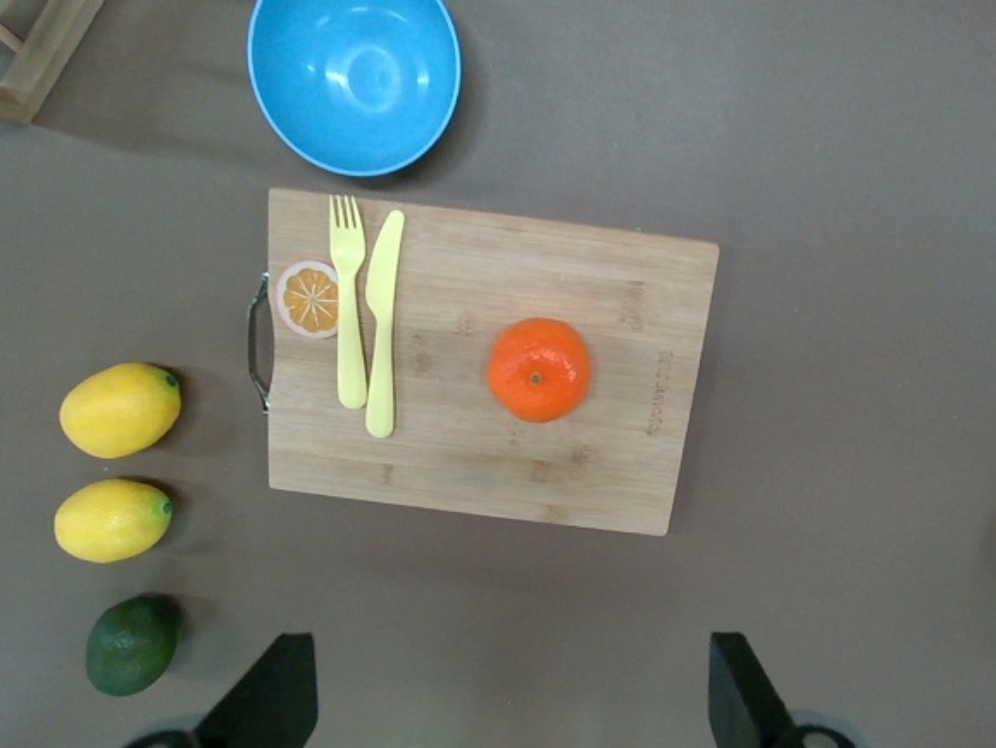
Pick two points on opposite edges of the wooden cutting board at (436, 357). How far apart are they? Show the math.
Real size ≈ 32.5 cm
Opposite edges: (274, 337), (693, 390)
Size in the image = √((693 − 274)² + (390 − 337)²) = 422 px
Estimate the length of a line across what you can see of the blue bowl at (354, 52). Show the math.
Real size ≈ 13.4 cm
Opposite edges: (250, 74), (459, 74)
Size in the image = 459 − 250 = 209 px
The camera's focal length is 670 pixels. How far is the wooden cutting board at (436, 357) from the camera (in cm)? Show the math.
Distance from the camera = focal length × real size / size in the image = 670 × 32.5 / 422 = 51.6 cm
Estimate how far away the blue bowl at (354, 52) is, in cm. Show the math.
Distance from the camera = focal length × real size / size in the image = 670 × 13.4 / 209 = 43.0 cm
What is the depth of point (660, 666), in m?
0.600
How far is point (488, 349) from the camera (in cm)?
51.2
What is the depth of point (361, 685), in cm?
61.2
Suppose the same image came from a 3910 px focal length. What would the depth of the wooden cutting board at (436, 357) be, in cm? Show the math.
Distance from the camera = focal length × real size / size in the image = 3910 × 32.5 / 422 = 301.1 cm
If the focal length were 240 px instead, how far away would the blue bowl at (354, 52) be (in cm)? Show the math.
Distance from the camera = focal length × real size / size in the image = 240 × 13.4 / 209 = 15.4 cm
